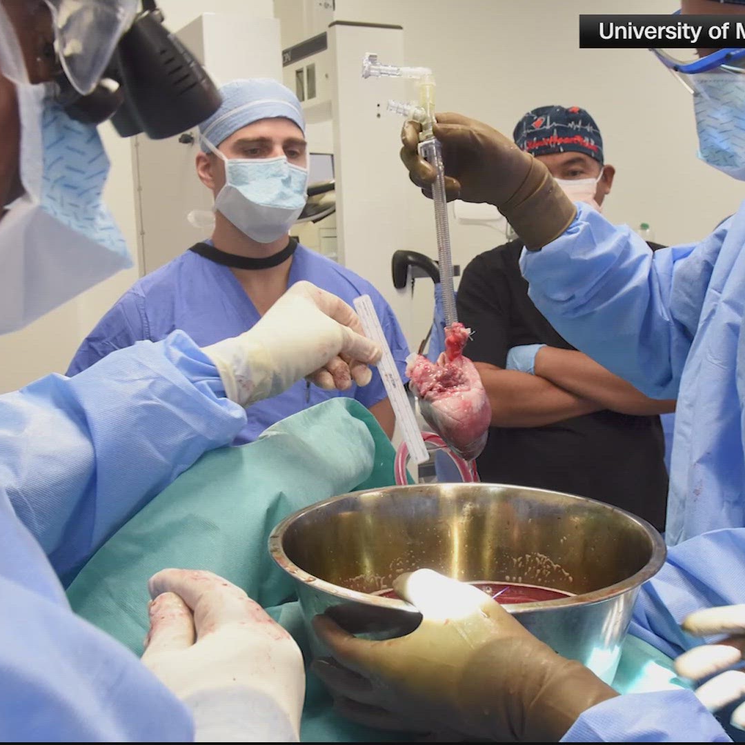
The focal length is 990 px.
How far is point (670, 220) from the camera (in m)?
0.823
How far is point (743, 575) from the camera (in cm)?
76.1
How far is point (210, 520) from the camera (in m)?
0.824
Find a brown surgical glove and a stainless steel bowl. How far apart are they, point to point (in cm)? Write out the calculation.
Brown surgical glove: pixel (457, 670), depth: about 62.4 cm
Stainless steel bowl: pixel (475, 552), depth: about 83.8 cm
Offset across the image: about 4.0 cm
Depth offset = 83.8 - 62.4 = 21.4 cm
Distance = sqrt(offset across the image^2 + depth offset^2) = sqrt(4.0^2 + 21.4^2) = 21.8 cm
